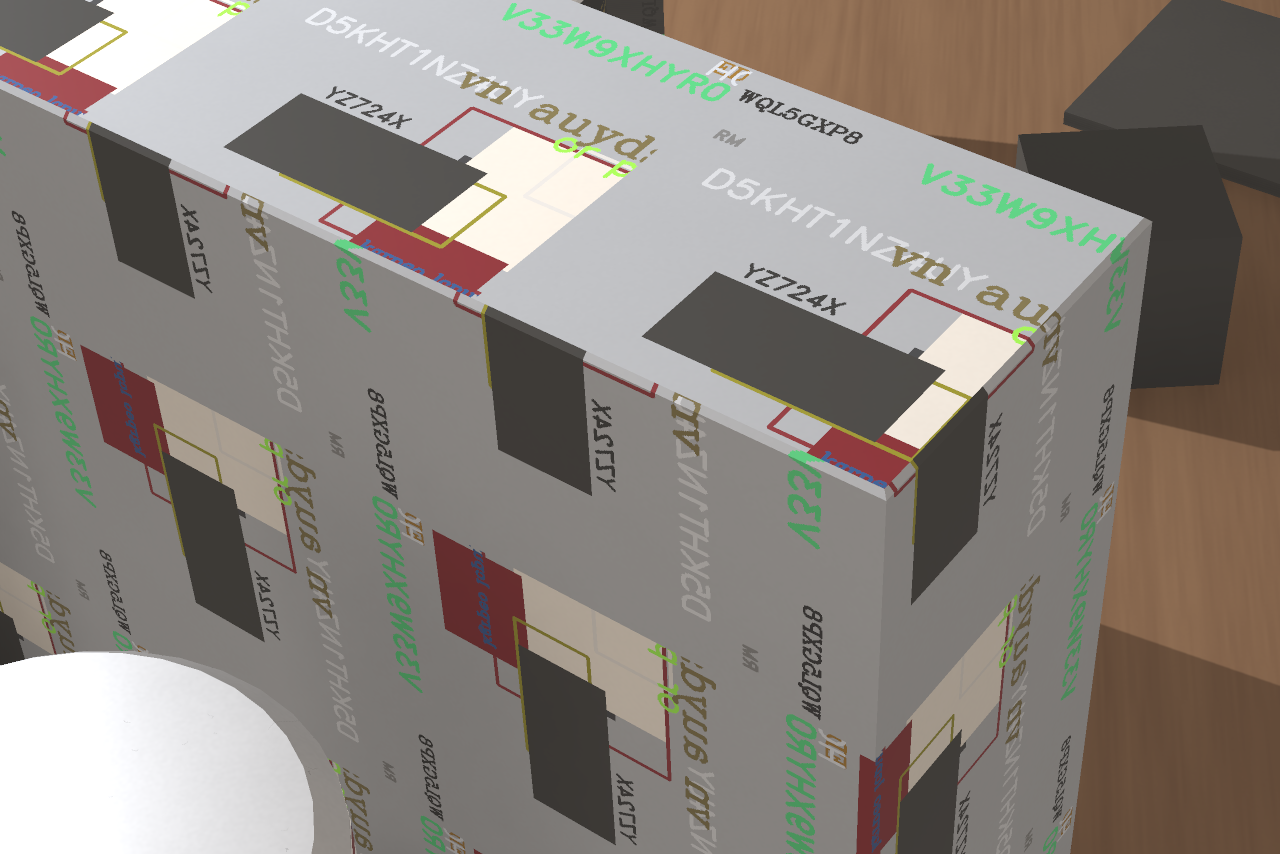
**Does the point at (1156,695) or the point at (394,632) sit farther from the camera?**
The point at (1156,695) lies farther out.

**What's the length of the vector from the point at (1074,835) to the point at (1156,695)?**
38mm or so.

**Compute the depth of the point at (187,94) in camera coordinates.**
Close to 333mm.

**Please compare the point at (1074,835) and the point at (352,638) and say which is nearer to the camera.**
Pretty sure it's the point at (352,638).

